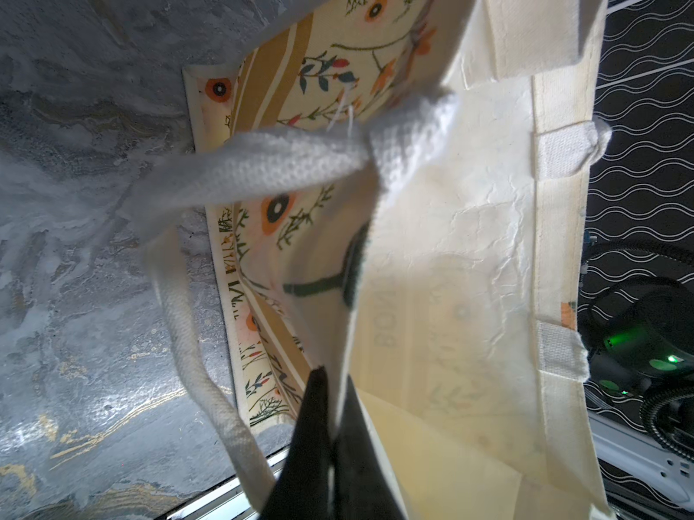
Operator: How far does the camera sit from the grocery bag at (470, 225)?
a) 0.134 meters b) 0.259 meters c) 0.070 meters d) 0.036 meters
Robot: b
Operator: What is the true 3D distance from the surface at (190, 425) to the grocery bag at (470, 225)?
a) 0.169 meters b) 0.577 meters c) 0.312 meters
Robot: c
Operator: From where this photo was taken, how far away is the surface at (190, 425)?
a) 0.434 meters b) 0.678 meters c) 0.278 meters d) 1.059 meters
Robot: c
